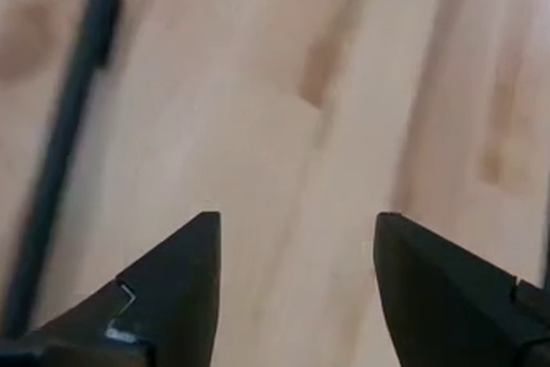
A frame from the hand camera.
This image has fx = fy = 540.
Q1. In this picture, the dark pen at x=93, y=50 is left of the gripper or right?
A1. Left

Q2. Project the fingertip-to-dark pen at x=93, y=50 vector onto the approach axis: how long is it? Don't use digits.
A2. Nine centimetres

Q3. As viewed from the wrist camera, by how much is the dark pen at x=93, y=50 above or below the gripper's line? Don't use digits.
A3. Two centimetres up

